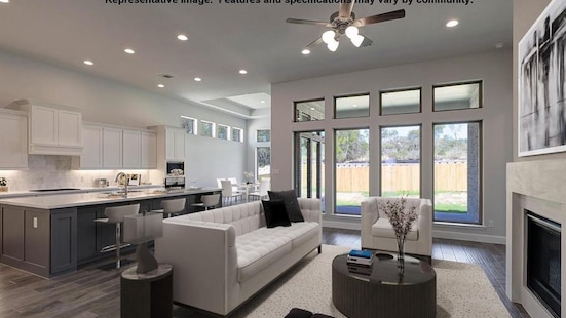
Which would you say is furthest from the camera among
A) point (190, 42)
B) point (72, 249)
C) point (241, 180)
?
point (241, 180)

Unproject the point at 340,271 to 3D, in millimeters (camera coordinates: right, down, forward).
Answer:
(539, 1051, 2534)

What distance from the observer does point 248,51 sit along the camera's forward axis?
510 centimetres

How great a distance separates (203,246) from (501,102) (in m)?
5.60

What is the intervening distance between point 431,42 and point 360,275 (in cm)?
417

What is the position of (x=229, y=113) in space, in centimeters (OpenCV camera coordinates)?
(-213, -182, 1121)

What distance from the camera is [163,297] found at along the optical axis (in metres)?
2.36

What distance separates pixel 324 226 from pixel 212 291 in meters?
4.44

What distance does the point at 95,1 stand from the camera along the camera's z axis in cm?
364

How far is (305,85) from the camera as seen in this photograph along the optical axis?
22.0 feet

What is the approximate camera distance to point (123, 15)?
397 cm

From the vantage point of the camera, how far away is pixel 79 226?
12.2 ft

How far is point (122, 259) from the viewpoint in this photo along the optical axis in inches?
159

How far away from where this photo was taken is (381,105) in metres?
6.01

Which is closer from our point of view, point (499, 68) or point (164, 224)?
point (164, 224)

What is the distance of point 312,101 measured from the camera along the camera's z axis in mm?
6775

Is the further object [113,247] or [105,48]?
[105,48]

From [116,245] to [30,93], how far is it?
4108mm

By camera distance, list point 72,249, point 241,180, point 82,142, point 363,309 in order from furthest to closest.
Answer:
point 241,180, point 82,142, point 72,249, point 363,309

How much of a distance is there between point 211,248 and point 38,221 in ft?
8.85

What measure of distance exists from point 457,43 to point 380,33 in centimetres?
150

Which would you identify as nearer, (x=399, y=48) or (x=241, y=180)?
(x=399, y=48)

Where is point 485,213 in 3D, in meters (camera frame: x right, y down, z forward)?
(3.77, 1.03, 5.01)
